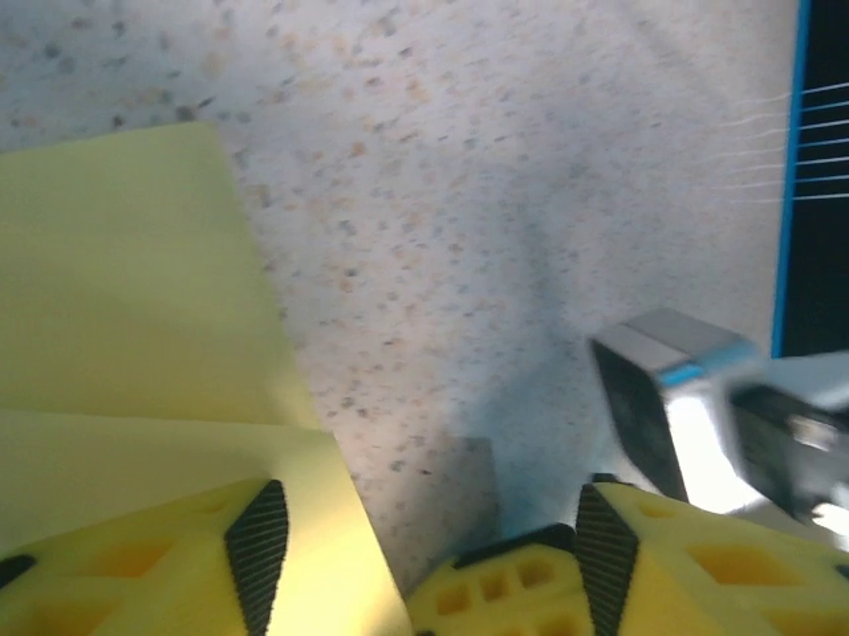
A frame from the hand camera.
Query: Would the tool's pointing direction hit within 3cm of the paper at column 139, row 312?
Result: no
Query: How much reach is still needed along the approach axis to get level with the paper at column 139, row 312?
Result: That'd be 1.3cm.
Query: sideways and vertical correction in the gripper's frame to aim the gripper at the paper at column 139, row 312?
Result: It's 5.2cm to the left and 3.2cm up in the gripper's frame.
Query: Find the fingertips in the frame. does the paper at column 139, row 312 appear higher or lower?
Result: In the frame, the paper at column 139, row 312 appears higher than the fingertips.
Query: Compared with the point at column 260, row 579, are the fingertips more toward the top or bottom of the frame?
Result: The fingertips are closer to the top edge than the point at column 260, row 579.
